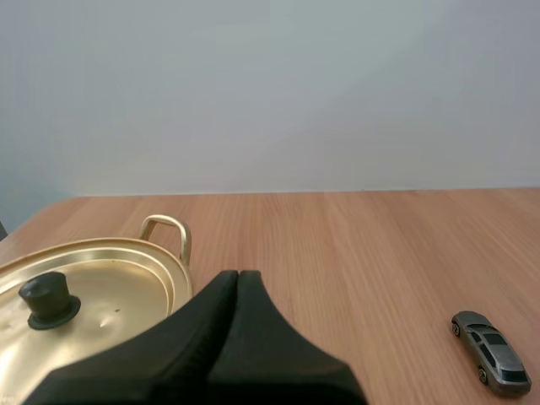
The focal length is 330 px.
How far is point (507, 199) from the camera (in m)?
0.463
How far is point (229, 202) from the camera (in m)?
0.482
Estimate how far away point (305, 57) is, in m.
0.414
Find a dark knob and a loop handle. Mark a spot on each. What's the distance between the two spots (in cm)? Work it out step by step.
Dark knob: at (49, 300), depth ≈ 18.9 cm
Loop handle: at (168, 232), depth ≈ 41.4 cm
Gap in the image plane ≈ 1.9 cm
Depth gap = 41.4 - 18.9 = 22.5 cm
Total distance = √(gap in the image plane² + depth gap²) = √(1.9² + 22.5²) = 22.6 cm
